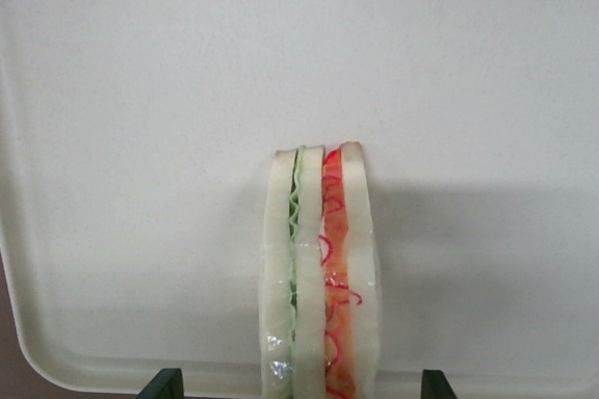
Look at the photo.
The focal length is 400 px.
Input: side-to-side offset of the tray at (498, 148) from fingertips
Roughly is fine. Say it as you would aloud.
Output: Right ten centimetres
Input: Check the wrist cam and decide if the hand goes up or down to aim at the sandwich at (317, 302).
Output: Up
Input: For alignment with the tray at (498, 148), how much vertical motion in the tool frame does the gripper need? Roughly is fine. Say it as you would aloud.
Output: Up ten centimetres
Input: After a 5 centimetres push forward along its pointing axis, is the end effector still shy of the tray at (498, 148)? True or false?
Output: True
